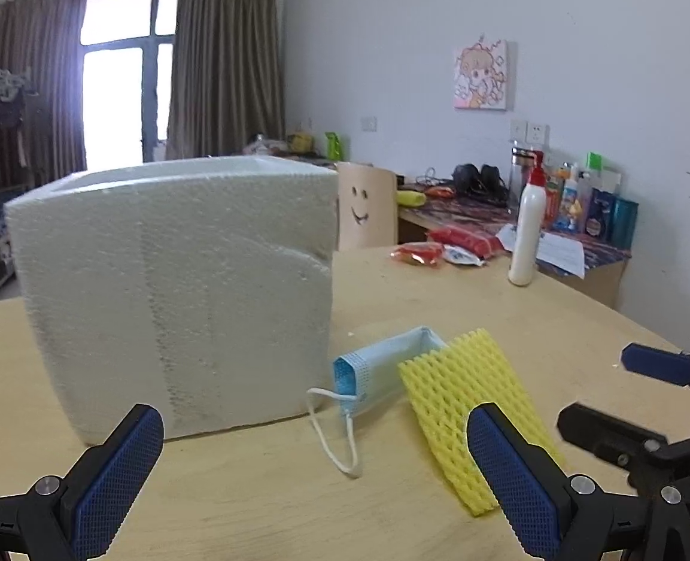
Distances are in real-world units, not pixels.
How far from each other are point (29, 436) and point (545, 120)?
1.480 metres

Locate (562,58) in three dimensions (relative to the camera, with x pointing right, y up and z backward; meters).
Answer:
(0.766, 0.766, -0.937)

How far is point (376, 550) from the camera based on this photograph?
150 millimetres

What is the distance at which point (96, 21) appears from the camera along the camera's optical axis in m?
2.320

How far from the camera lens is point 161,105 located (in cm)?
299.1

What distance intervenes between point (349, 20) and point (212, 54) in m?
1.574

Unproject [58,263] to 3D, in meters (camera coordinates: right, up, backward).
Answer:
(-0.136, 0.010, -0.138)

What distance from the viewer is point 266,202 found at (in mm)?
177

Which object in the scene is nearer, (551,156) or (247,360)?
(247,360)

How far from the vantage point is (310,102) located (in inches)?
110.99

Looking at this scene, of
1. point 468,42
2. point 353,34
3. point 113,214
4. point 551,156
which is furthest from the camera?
point 353,34

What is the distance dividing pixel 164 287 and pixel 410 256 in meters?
0.431

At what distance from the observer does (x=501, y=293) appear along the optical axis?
1.570 feet

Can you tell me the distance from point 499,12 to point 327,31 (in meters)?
1.683

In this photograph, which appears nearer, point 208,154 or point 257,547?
point 257,547

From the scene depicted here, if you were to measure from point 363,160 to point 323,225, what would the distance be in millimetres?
2163

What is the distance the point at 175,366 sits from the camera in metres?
0.186

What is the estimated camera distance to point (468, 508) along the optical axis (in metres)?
0.174

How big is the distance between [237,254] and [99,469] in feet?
0.423

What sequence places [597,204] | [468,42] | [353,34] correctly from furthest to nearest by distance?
[353,34] > [468,42] > [597,204]

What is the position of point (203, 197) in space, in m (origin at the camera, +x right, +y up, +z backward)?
(-0.066, 0.039, -0.161)

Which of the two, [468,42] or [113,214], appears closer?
[113,214]

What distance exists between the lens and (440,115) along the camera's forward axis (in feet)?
5.120
